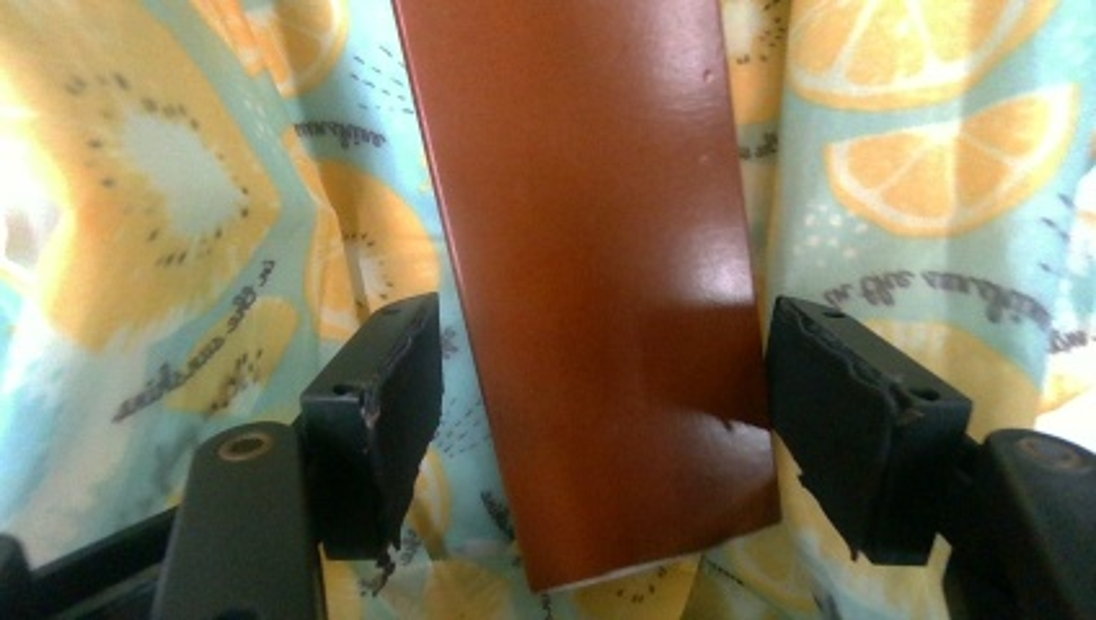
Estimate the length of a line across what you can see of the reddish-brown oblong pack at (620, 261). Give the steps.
Real size ~ 4.5 cm
Edge pixels: (464, 296), (746, 234)
Size in the image = sqrt((746 - 464)**2 + (296 - 234)**2) = 289 px
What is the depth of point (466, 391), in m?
0.140
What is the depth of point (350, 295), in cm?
12.7
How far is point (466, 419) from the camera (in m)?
0.141
